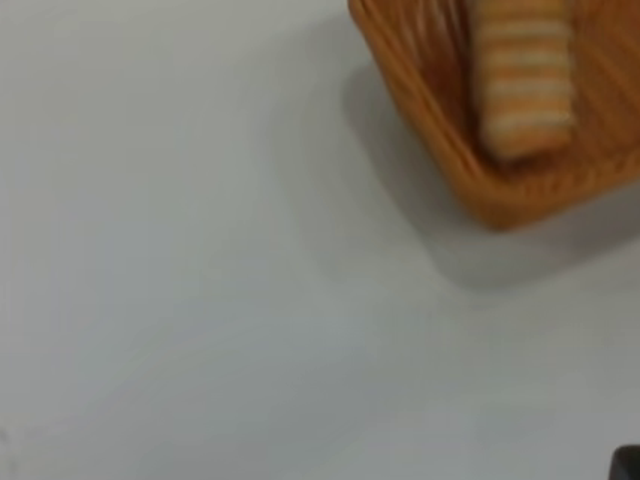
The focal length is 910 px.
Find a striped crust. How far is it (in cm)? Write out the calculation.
Position in the image: (522, 15)
Opposite edges: (475, 48), (569, 46)
Size in pixels = sqrt((569 - 475)^2 + (48 - 46)^2) = 94 px
Physical size ≈ 5.6 cm
Distance = focal length * physical size / size in pixels = 910 * 5.6 / 94 = 54.2 cm
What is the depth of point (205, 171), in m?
0.594
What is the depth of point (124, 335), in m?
0.539
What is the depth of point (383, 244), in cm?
56.7
